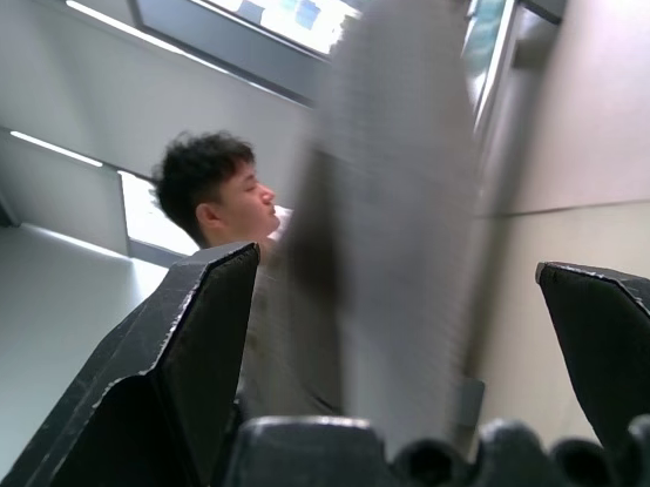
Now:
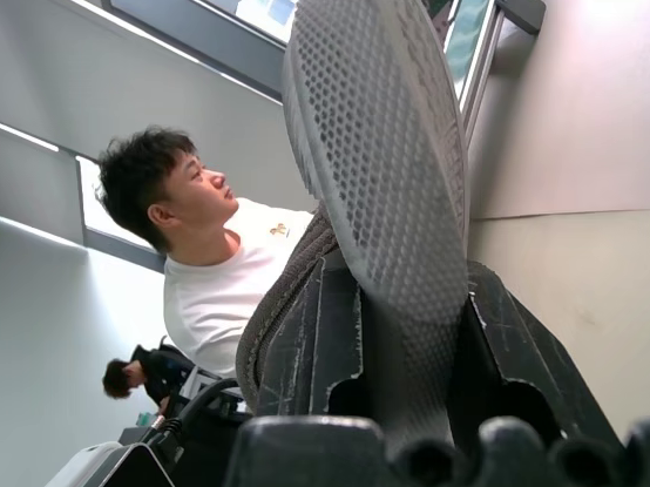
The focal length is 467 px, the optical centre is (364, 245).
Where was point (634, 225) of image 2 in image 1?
out of view
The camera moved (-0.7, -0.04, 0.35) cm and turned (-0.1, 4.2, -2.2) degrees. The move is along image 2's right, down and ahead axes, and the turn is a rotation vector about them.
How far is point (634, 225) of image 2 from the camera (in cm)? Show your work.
Same point in image 1: out of view, so can't triangulate
Depth ≈ 28.9 cm
